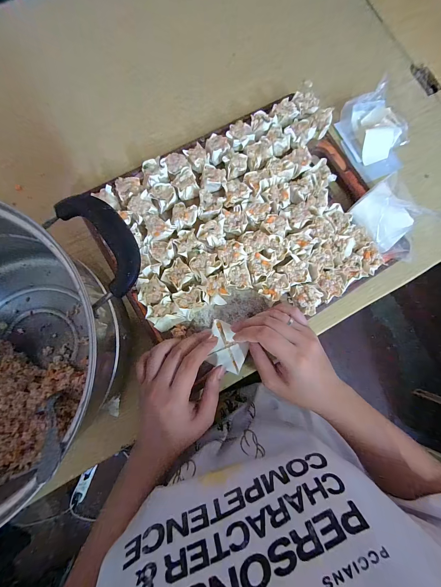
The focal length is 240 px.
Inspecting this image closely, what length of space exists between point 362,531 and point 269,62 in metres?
0.60

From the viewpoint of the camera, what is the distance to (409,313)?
1532mm

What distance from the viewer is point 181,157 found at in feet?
1.07

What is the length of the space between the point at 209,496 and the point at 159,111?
0.50m

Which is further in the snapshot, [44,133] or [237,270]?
[44,133]

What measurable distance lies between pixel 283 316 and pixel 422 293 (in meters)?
1.66

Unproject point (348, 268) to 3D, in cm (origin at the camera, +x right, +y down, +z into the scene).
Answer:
(16.6, -3.3, 31.7)

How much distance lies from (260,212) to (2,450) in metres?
0.39

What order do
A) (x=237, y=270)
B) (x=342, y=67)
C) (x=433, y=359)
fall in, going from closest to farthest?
(x=237, y=270)
(x=342, y=67)
(x=433, y=359)

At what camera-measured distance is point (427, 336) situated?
4.860 ft

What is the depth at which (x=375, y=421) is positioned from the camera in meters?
0.28

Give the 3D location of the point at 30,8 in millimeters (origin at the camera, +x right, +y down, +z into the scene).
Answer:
(-302, -455, 390)

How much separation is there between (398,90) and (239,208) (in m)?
0.36

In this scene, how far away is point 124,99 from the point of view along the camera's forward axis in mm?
389

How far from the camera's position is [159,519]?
0.21m

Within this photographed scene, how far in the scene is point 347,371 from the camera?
1.41 m

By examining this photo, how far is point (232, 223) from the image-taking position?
32.1 cm

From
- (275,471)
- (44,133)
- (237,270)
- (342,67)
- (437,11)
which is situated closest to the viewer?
(275,471)

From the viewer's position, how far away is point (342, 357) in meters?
1.41

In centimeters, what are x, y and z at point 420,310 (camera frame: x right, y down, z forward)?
(122.8, 10.8, 150.2)

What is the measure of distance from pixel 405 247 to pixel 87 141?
48.6 centimetres

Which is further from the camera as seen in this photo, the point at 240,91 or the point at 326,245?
the point at 240,91
